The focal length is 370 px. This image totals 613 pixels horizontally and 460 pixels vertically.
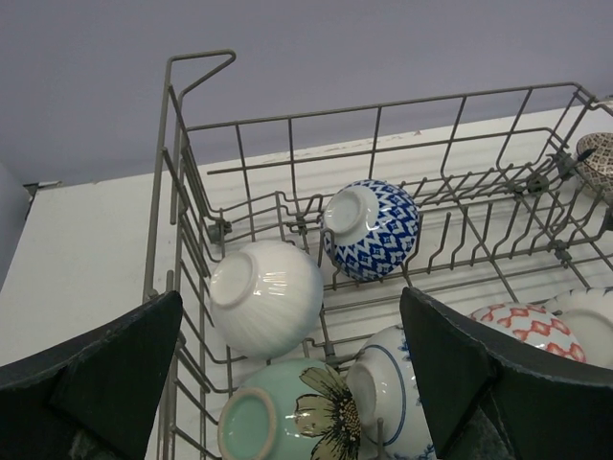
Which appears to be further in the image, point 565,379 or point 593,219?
point 593,219

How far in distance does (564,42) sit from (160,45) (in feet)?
1.902

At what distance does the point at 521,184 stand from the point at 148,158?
532mm

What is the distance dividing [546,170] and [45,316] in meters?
0.611

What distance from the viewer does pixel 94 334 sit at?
9.8 cm

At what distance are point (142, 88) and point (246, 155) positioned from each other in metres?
0.163

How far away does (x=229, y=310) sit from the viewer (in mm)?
276

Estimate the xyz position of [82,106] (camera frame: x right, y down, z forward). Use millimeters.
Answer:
(-309, -170, 496)

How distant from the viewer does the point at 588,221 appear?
45.3 centimetres

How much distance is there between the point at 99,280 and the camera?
41.4cm

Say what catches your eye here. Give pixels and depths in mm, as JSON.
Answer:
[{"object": "pale green bowl", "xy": [273, 422], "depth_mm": 229}, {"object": "blue zigzag bowl", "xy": [373, 229], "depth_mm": 326}, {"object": "ribbed white bowl", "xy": [263, 296], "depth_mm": 271}]

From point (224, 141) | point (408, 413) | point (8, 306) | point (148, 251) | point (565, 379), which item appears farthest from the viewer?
point (224, 141)

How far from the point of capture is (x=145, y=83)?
0.490 m

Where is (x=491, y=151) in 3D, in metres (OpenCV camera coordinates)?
(0.256, -0.116, 0.530)

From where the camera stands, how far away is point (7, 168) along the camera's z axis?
1.756ft

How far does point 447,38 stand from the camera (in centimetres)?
52.7

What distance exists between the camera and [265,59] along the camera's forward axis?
502 mm

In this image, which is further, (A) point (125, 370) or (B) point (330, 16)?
(B) point (330, 16)
